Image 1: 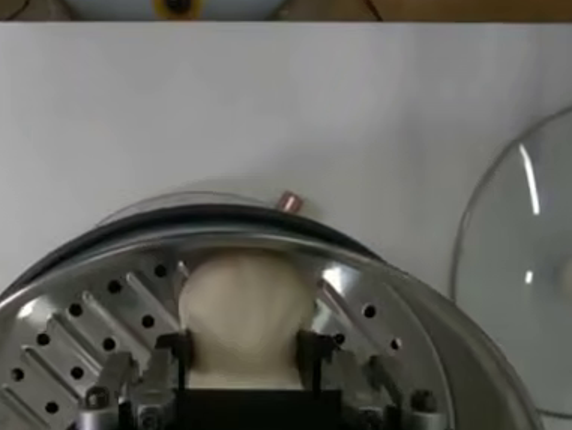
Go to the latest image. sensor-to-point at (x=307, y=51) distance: 40.4 centimeters
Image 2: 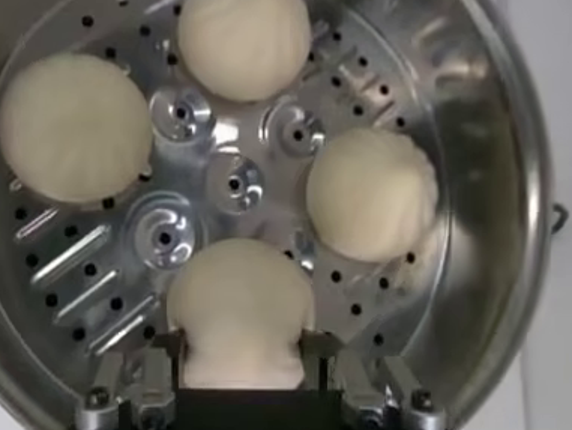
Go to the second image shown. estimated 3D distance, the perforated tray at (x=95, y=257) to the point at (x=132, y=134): 6.7 centimeters
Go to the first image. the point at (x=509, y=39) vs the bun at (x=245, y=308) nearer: the bun at (x=245, y=308)
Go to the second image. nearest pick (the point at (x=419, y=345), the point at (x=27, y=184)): the point at (x=27, y=184)
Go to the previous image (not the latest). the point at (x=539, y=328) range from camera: 47.2 centimeters
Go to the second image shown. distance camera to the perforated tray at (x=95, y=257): 25.1 centimeters
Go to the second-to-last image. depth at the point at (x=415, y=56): 42.7 centimeters
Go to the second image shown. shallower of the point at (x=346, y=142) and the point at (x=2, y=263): the point at (x=2, y=263)
